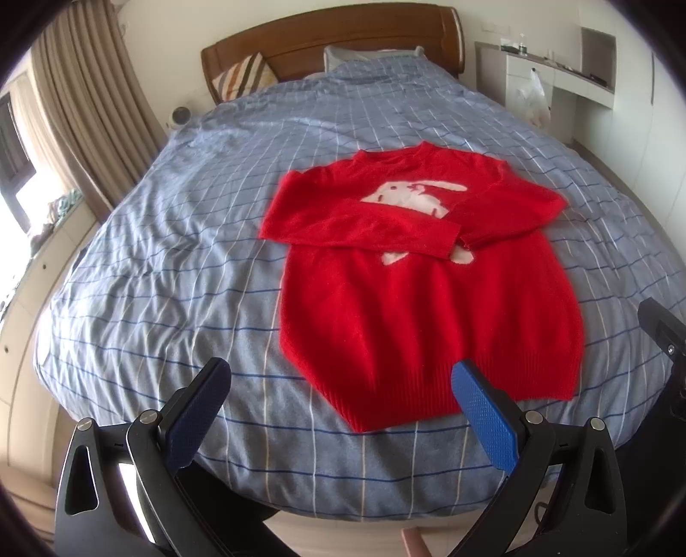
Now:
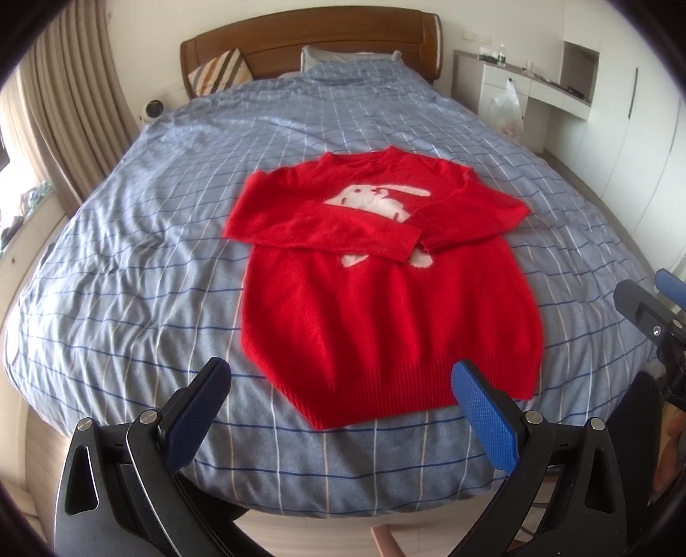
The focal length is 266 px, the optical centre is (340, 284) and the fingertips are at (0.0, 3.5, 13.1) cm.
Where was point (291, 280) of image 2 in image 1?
[330, 279]
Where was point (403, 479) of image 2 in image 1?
[441, 482]
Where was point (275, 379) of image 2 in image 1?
[315, 380]
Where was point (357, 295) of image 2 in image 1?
[398, 293]
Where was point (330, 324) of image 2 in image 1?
[371, 323]
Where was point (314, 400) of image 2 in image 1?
[354, 401]
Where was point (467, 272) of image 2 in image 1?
[508, 268]
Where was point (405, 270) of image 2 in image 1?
[446, 266]
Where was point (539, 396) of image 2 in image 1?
[579, 397]
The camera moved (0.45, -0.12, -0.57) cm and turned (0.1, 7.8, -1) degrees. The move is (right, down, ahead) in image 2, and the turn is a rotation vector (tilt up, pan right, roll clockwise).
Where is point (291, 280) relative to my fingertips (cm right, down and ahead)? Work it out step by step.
Same point in image 1: (330, 279)
Lens distortion: small
With the camera's turn undone = (330, 279) rotated by (-0.1, -7.8, 1) degrees = (293, 279)
Disparity in x = 293 − 291 = 2 px, too small to triangulate
Depth by eye ≈ 28.8 cm
Right of the camera = (x − centre x) × depth ÷ focal length = (291 − 340) × 28.8 ÷ 266 = -5.3 cm
Down from the camera = (y − centre y) × depth ÷ focal length = (280 − 284) × 28.8 ÷ 266 = -0.4 cm
From the fingertips = (right, down, depth) − fingertips = (-5.3, -0.4, 28.8) − (0.0, 3.5, 13.1) = (-5.3, -3.9, 15.7) cm
Between the fingers? no
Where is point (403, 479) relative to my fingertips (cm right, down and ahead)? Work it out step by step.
Same point in image 1: (441, 482)
Lens distortion: too large to triangulate
Depth by eye ≈ 20.5 cm
Right of the camera ≈ 6.3 cm
Down from the camera ≈ 19.3 cm
From the fingertips = (right, down, depth) − fingertips = (6.3, 19.3, 20.5) − (0.0, 3.5, 13.1) = (6.3, 15.8, 7.4) cm
Between the fingers? no
